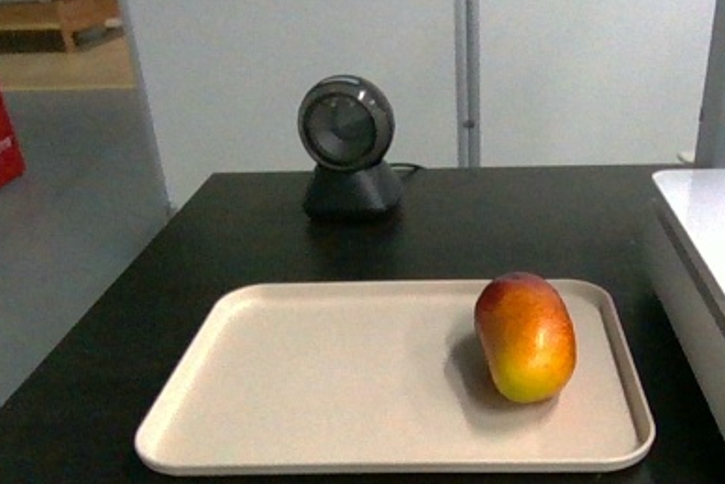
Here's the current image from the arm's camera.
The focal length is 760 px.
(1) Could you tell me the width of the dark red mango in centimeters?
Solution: 5.9 centimetres
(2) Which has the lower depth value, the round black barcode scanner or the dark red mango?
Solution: the dark red mango
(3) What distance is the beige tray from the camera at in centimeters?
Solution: 49.6 centimetres
